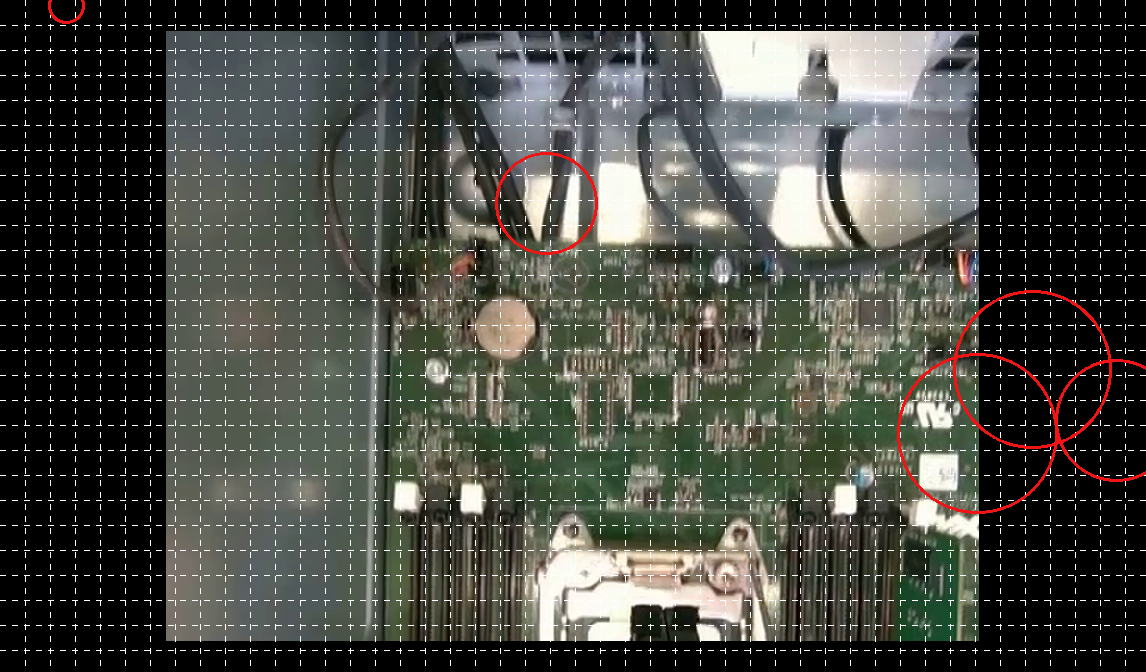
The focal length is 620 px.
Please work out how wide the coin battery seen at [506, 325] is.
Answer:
2.1cm
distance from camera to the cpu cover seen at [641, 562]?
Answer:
19.9cm
